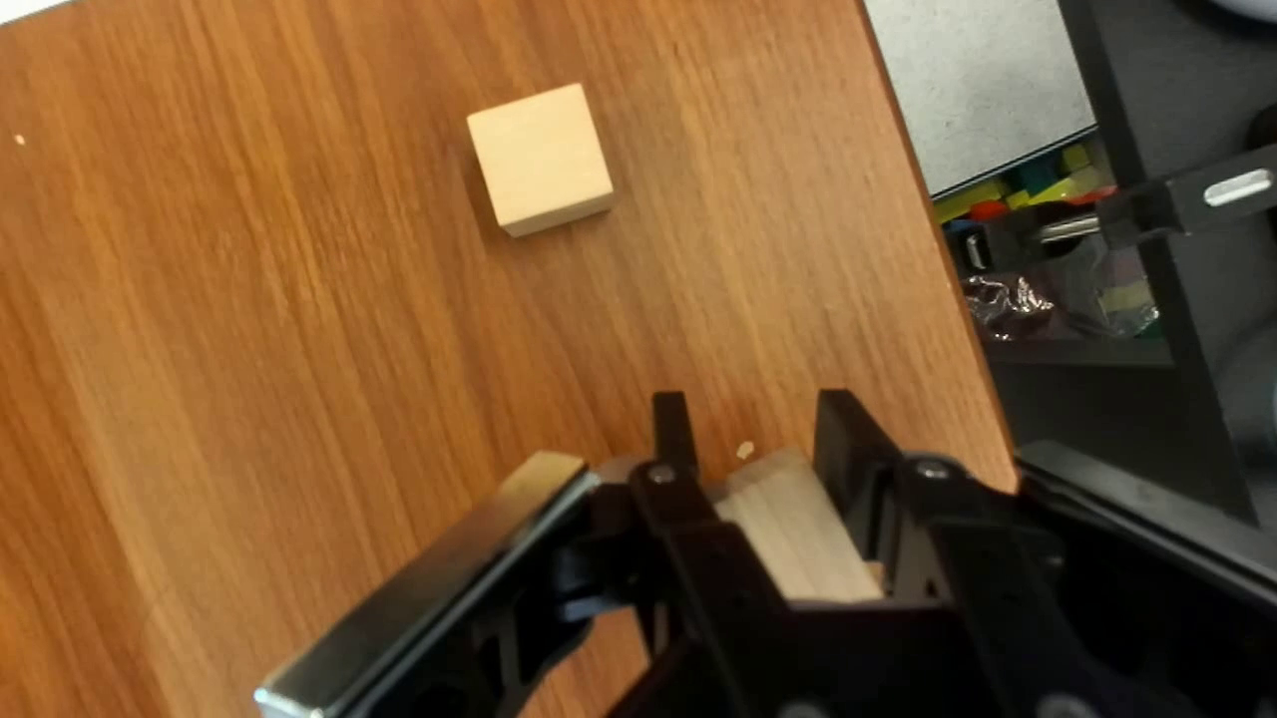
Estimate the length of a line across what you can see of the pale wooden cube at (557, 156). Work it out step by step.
Physical size: about 3.1 cm
Edge pixels: (484, 179), (601, 143)
Apparent size = sqrt((601 - 484)^2 + (179 - 143)^2) = 122 px
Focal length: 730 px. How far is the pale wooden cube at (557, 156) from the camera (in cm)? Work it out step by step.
Distance from the camera = focal length * physical size / apparent size = 730 * 3.1 / 122 = 18.5 cm
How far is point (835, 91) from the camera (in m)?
0.222
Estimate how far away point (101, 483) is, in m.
0.223
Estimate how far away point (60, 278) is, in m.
0.222
